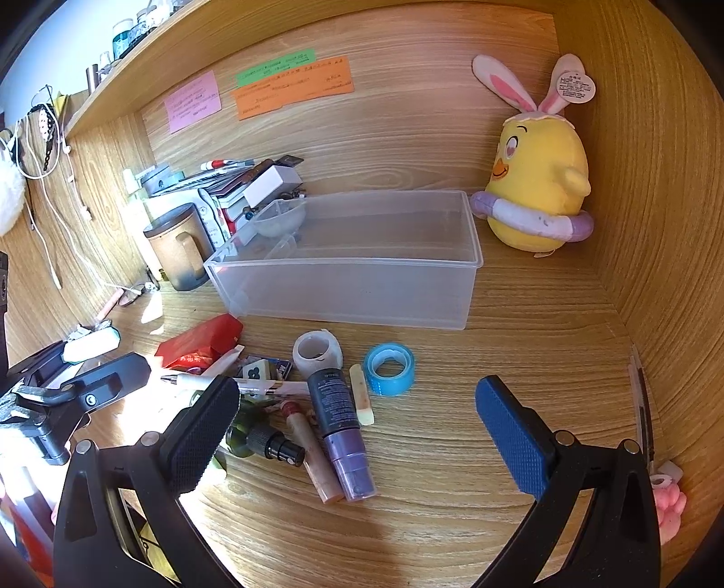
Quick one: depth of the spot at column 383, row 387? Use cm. 19.8
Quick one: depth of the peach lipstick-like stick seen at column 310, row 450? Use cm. 16.2
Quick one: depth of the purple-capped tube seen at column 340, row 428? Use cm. 15.6
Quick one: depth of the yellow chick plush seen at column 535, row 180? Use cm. 22.5
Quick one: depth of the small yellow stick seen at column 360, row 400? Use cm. 17.8
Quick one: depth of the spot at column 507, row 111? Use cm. 29.1
